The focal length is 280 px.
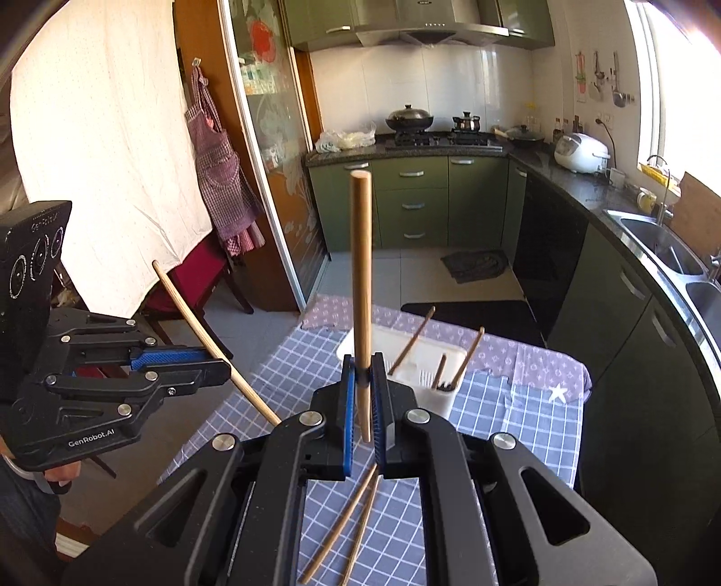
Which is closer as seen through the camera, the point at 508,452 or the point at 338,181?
the point at 508,452

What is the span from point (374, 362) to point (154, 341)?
0.429 feet

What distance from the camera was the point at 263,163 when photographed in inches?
45.13

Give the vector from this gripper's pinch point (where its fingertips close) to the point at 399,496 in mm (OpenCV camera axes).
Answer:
(55, 234, 175)

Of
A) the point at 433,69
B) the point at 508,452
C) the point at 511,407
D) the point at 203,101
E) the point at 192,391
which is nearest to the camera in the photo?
the point at 508,452

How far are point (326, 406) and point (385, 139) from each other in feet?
6.684

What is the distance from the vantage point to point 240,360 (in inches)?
58.09

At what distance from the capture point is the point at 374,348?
0.354m

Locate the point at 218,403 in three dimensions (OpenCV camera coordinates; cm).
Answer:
(-74.7, 56.7, 128.2)

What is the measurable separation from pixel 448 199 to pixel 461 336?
139.0 cm

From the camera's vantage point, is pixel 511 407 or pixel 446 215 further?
pixel 446 215

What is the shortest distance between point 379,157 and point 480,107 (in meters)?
0.985

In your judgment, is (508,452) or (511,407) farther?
(511,407)

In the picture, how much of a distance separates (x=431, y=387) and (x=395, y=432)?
8.28 inches

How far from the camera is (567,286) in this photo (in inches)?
36.33

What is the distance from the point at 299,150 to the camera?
1545 mm

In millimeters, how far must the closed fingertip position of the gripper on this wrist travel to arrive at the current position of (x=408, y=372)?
181

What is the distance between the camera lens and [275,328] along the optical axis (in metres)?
1.642

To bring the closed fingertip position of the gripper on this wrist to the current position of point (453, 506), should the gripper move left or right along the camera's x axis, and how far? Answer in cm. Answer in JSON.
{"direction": "right", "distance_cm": 2.0}

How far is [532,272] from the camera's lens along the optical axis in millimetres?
1301

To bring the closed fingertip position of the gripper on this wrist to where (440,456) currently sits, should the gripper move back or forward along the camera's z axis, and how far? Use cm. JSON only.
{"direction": "back", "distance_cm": 6.9}

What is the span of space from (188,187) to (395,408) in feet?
4.303

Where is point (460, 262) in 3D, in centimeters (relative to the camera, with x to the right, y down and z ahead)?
(72.0, -24.4, 184.6)

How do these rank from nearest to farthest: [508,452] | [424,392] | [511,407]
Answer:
[508,452] < [424,392] < [511,407]

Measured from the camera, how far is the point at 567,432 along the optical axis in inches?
12.08

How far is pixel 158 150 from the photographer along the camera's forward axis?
78.8cm

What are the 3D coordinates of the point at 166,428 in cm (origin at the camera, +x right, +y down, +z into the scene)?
(-108.0, 74.0, 115.8)
